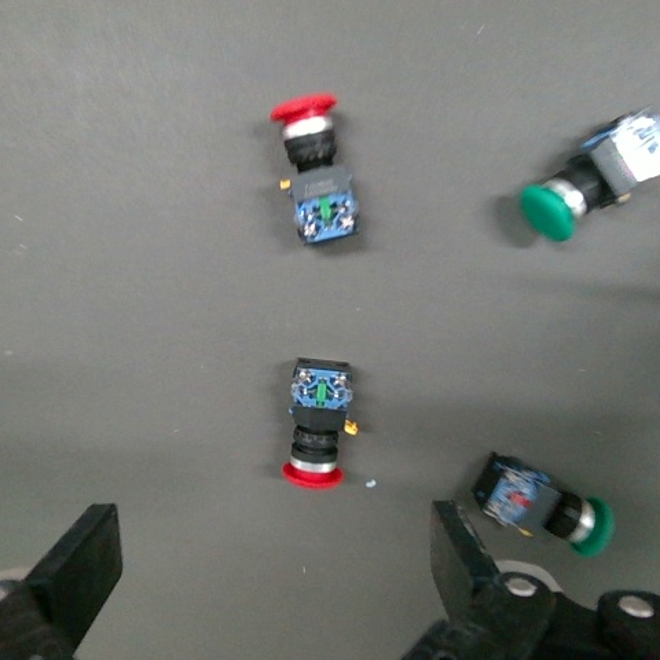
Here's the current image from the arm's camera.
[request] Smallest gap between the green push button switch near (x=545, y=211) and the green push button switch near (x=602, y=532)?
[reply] 17.0cm
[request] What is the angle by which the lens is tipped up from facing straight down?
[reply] 10°
